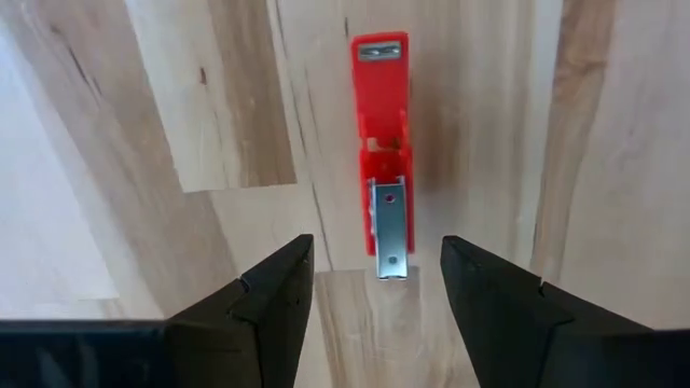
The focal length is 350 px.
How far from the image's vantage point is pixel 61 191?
0.443ft

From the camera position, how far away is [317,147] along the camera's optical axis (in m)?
0.125

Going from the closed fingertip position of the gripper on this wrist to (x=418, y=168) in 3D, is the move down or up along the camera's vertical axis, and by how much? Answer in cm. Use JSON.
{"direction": "up", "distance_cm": 2.9}

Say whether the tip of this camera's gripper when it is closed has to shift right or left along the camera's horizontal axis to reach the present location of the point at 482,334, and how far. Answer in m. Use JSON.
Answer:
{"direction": "right", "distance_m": 0.021}

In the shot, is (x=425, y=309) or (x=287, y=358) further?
(x=425, y=309)

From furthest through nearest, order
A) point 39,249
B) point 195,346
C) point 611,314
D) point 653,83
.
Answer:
point 39,249 > point 653,83 > point 611,314 > point 195,346

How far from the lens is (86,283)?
15.2cm

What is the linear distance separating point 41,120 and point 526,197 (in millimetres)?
180

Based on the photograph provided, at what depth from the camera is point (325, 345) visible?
162 mm

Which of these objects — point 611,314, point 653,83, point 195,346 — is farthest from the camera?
point 653,83

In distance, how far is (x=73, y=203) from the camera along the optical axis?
137 mm

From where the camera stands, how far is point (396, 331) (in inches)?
6.20

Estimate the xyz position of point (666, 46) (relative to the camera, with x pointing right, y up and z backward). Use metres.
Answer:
(0.100, 0.047, -0.109)

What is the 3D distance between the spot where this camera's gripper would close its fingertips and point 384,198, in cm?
1.9

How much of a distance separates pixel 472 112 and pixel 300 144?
61 mm

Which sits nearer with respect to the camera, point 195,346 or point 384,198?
point 195,346

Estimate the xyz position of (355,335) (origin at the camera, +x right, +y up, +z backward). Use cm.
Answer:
(0.4, -6.3, -15.9)

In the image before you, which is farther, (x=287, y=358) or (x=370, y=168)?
(x=370, y=168)

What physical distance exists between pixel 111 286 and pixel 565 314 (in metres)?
0.170

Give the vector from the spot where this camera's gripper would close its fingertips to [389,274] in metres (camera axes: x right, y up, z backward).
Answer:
(0.005, -0.008, -0.012)

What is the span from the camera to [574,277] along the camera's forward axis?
14.3 centimetres

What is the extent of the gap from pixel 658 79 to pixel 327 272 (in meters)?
0.134

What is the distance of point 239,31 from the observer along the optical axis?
4.38 inches

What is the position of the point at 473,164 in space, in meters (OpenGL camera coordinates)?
(0.046, 0.012, -0.126)

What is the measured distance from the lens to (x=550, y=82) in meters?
0.114

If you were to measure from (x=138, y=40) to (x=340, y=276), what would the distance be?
0.367 feet
